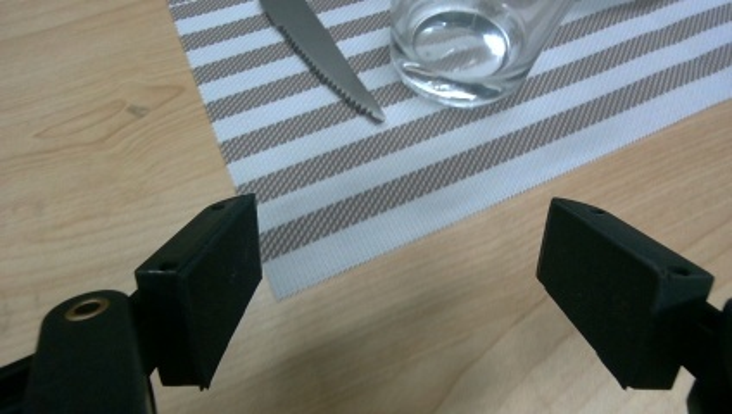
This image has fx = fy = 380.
Query: Range to the knife seen at column 323, row 52?
Result: 174 mm.
Query: Who's closer to the camera, the point at column 73, row 25 or the point at column 403, row 152?
Result: The point at column 403, row 152.
Query: Camera distance of the point at column 698, row 123?
Result: 164 mm.
